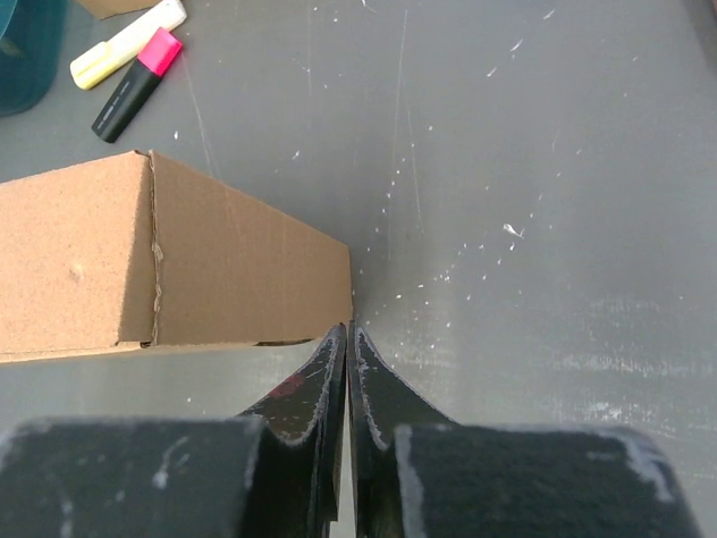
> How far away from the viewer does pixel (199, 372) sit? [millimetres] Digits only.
327
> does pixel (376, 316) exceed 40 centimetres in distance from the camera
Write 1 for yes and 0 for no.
0
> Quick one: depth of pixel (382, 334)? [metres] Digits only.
0.289
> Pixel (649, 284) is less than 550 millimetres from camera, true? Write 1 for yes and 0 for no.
1
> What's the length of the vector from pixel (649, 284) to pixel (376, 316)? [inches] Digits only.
6.3
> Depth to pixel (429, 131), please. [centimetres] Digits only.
29.8
